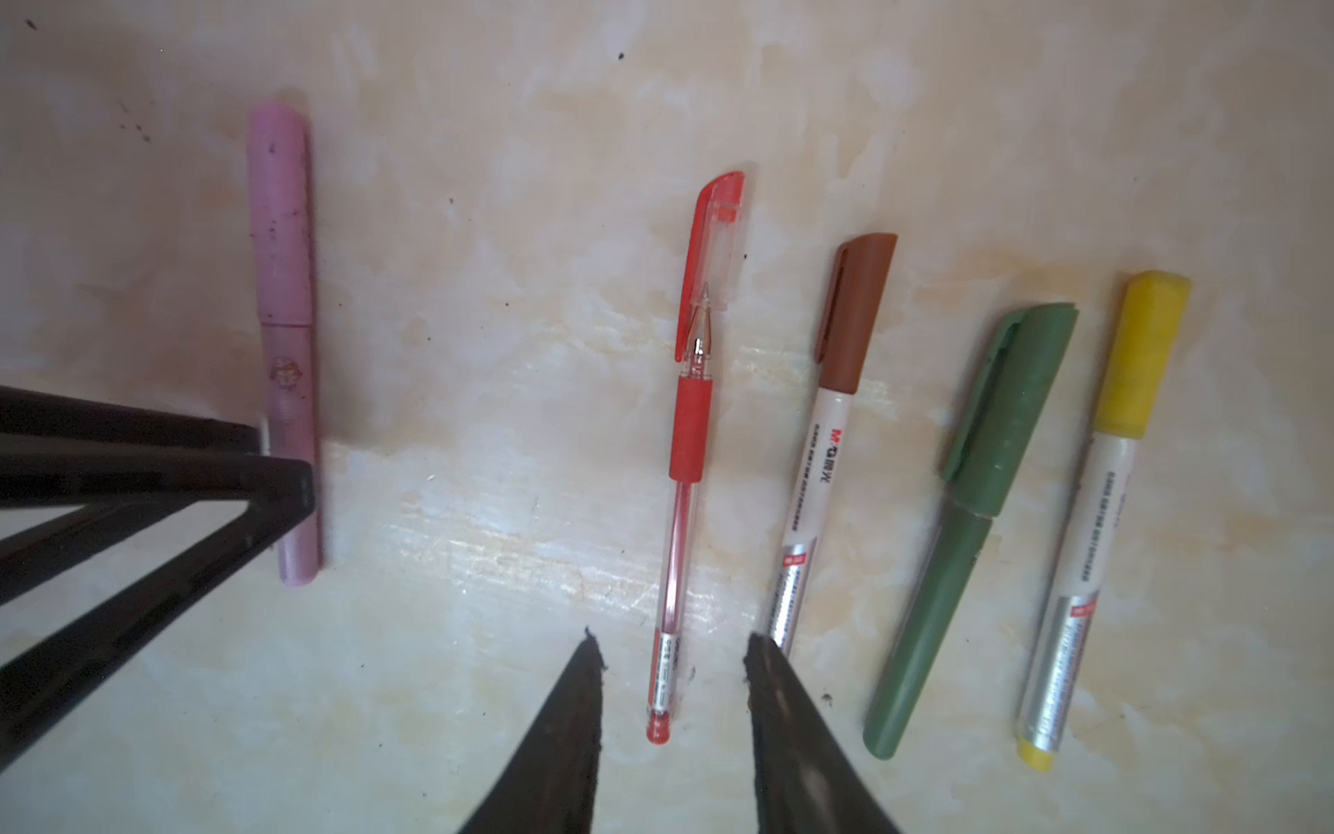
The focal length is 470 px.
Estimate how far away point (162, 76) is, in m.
0.142
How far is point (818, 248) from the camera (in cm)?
13.7
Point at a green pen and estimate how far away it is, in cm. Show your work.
Location: (1025, 352)
Endpoints: (866, 746), (1045, 304)
Apparent span = sqrt((1045 - 866)**2 + (746 - 304)**2) = 477 px
True span ~ 13.7 cm
Depth = focal length * true span / apparent span = 470 * 13.7 / 477 = 13.5 cm
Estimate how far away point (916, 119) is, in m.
0.131
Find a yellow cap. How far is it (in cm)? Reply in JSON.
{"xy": [1160, 290], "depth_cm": 12.3}
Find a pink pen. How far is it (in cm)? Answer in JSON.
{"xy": [275, 143], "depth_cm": 13.2}
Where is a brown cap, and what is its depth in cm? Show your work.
Location: (863, 256)
Endpoints: (826, 302), (875, 315)
Apparent span = sqrt((875 - 826)**2 + (315 - 302)**2) = 51 px
True span ~ 1.4 cm
Depth = focal length * true span / apparent span = 470 * 1.4 / 51 = 12.9 cm
